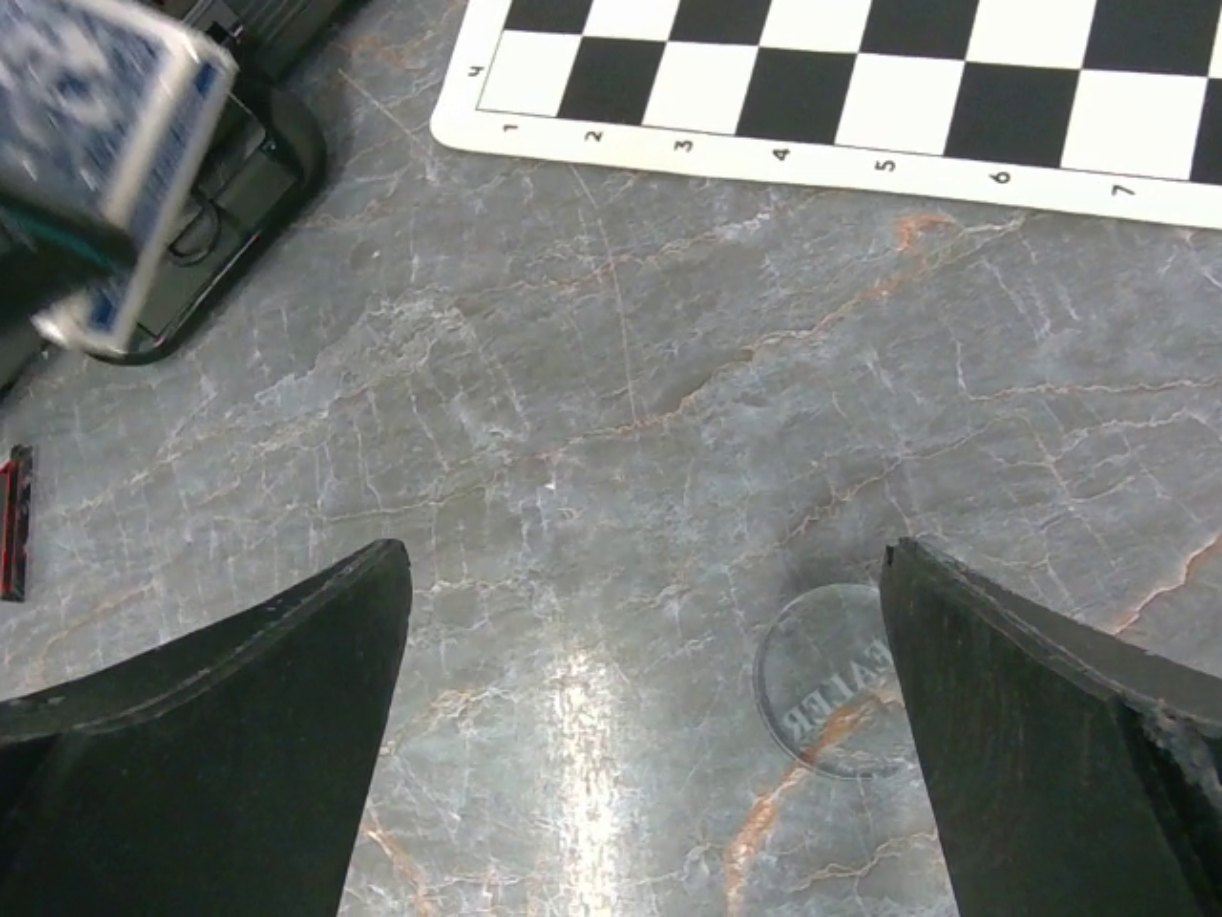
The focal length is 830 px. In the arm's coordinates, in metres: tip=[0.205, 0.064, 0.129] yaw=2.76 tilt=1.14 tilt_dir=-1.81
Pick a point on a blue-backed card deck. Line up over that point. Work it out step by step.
Blue-backed card deck: at (75, 94)
Spot straight below the gripper: (757, 599)
Offset right in the picture ≈ -0.154 m
Offset up in the picture ≈ 0.124 m
Picture right, in the arm's axes = (cos(yaw), sin(yaw)) = (cos(2.76), sin(2.76)) = (-0.928, 0.372)
Picture up, in the arm's axes = (-sin(yaw), cos(yaw)) = (-0.372, -0.928)
Move = offset right × picture right + offset up × picture up = -0.154 × (-0.928, 0.372) + 0.124 × (-0.372, -0.928) = (0.097, -0.172) m
New position = tip + move = (0.205, 0.064) + (0.097, -0.172) = (0.302, -0.108) m
Length of the move = √(0.097² + (-0.172)²) = 0.197 m
Lined up before the move (within 0.02 m)? 0.197 ≥ 0.02, so no
